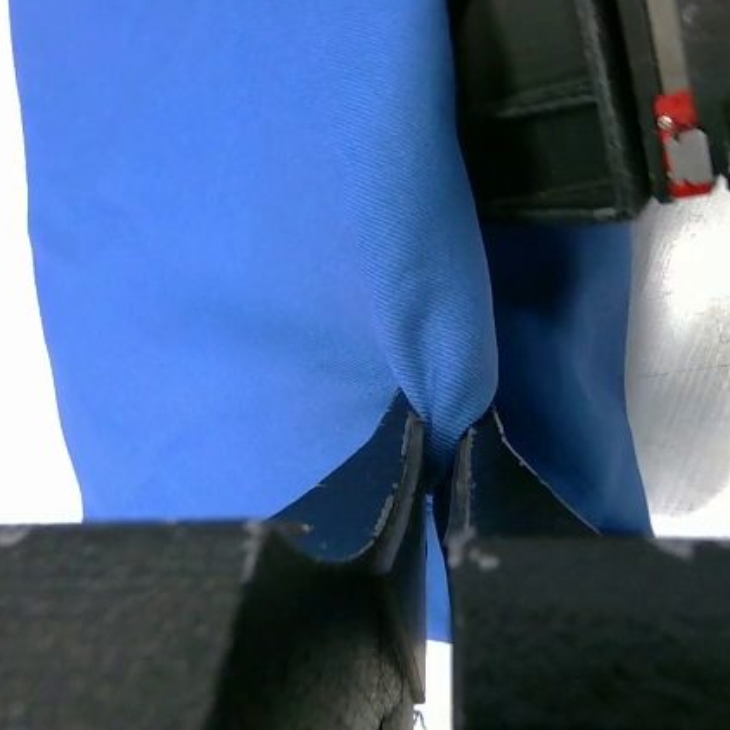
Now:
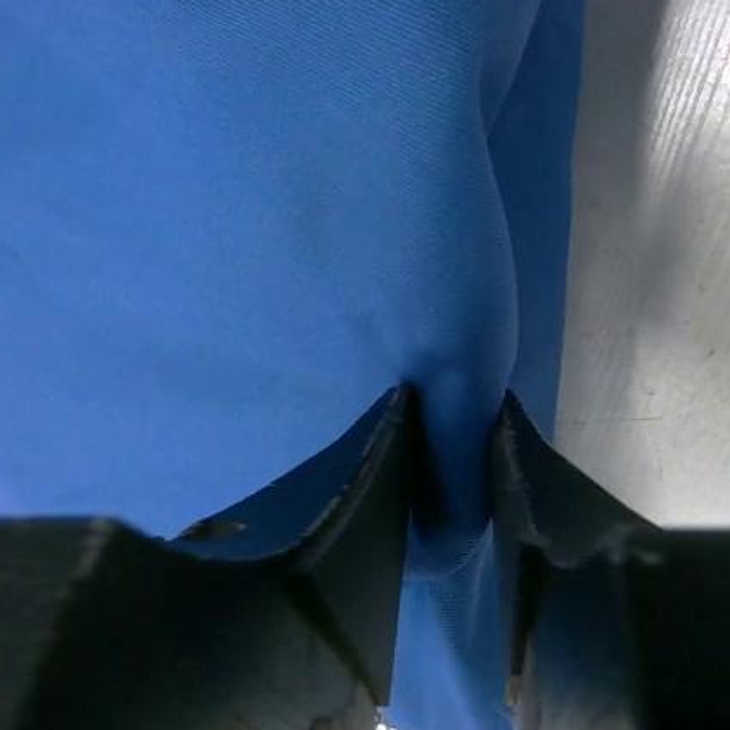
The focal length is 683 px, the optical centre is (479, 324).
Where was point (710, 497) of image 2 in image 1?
out of view
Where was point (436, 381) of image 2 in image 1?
moved
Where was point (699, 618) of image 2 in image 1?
on the gripper
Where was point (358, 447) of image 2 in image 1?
on the gripper
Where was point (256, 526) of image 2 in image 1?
on the gripper
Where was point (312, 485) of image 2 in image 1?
on the gripper
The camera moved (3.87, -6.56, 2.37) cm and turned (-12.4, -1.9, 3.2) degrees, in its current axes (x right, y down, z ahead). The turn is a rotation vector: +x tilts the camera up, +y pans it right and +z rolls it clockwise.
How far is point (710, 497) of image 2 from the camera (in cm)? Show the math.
Same point in image 1: out of view, so can't triangulate
Depth ~ 19.2 cm
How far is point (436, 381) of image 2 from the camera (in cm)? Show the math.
Same point in image 1: it moved, so can't triangulate
Depth ~ 13.0 cm
